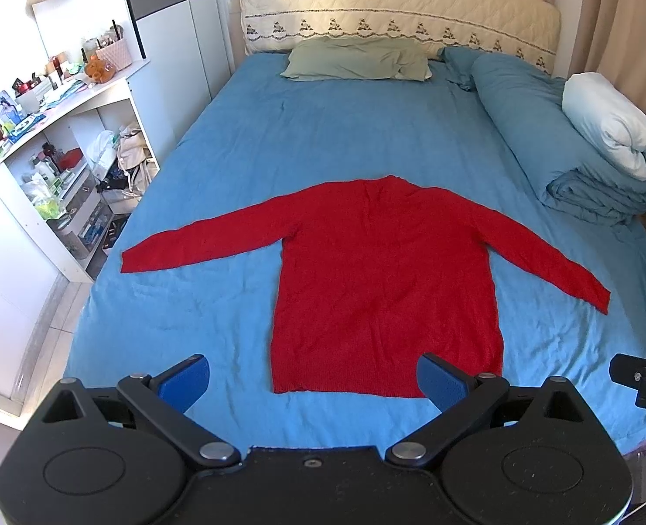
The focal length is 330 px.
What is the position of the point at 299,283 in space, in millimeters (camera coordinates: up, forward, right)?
(-41, 643, -48)

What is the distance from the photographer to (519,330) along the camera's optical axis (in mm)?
564

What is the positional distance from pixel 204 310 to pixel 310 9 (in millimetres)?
1603

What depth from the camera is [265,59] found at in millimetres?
1415

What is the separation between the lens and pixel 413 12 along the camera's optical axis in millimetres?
1258

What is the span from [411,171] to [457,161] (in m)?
0.169

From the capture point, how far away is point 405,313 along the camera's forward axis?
59.5cm

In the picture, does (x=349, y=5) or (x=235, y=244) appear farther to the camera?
(x=349, y=5)

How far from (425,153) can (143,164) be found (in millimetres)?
1051

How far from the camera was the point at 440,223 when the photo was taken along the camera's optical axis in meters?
0.722

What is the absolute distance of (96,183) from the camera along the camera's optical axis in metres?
1.098

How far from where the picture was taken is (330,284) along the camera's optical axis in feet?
2.092

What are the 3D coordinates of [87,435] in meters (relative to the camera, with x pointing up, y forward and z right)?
(-0.039, 0.051, -0.054)

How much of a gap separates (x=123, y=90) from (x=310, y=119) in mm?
670

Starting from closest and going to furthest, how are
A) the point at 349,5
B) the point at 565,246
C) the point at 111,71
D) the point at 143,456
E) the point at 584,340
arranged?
1. the point at 143,456
2. the point at 584,340
3. the point at 565,246
4. the point at 111,71
5. the point at 349,5

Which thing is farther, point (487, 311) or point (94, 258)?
point (94, 258)

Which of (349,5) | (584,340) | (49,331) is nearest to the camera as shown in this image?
(584,340)

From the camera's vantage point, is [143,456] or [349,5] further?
[349,5]

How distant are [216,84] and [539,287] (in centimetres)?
177.5

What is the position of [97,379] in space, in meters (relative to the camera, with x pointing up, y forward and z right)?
(-0.230, 0.503, -0.454)

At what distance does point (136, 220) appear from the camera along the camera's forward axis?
29.61 inches

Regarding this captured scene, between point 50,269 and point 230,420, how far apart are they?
1206 mm

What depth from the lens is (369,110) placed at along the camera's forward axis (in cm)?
107.1
